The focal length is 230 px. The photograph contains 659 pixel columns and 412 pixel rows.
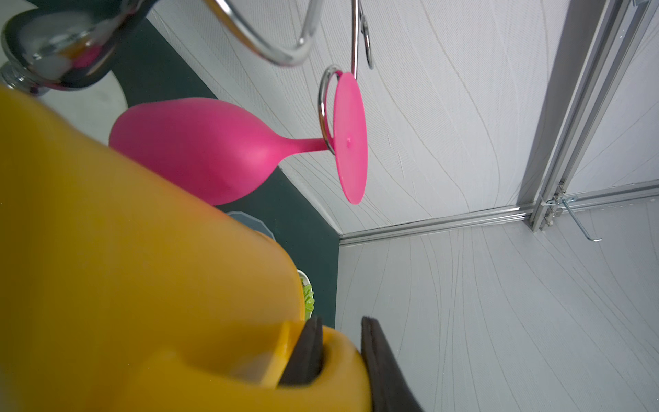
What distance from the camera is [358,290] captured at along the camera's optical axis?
73.0 cm

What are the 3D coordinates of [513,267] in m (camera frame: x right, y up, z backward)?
(0.454, -0.161, -0.595)

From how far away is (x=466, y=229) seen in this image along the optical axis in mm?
691

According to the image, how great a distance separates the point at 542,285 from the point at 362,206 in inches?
18.43

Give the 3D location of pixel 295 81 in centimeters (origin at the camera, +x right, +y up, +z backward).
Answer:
(-7.7, 20.3, -42.5)

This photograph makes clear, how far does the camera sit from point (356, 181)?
159 millimetres

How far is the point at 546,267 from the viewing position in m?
0.568

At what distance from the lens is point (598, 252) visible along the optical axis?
0.543 m

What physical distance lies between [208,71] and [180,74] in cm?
6.3

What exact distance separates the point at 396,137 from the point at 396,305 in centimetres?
44.3

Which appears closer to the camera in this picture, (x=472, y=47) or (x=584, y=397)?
(x=472, y=47)

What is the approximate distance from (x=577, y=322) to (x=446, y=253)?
0.940 feet

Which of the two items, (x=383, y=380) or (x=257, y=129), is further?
(x=257, y=129)

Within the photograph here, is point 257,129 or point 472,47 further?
point 472,47

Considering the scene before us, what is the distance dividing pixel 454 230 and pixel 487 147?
292 millimetres

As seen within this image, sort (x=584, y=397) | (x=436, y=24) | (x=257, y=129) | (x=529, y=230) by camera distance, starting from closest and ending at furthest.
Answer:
(x=257, y=129) < (x=436, y=24) < (x=584, y=397) < (x=529, y=230)

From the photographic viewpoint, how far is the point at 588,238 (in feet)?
1.828

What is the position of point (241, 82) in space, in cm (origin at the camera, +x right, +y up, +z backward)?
(-17.9, 20.6, -43.2)

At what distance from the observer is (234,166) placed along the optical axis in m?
0.170

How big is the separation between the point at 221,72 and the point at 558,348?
0.851m

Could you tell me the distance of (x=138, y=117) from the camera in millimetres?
163

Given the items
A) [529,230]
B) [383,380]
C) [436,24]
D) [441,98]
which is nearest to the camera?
[383,380]

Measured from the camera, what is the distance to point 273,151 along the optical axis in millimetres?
179
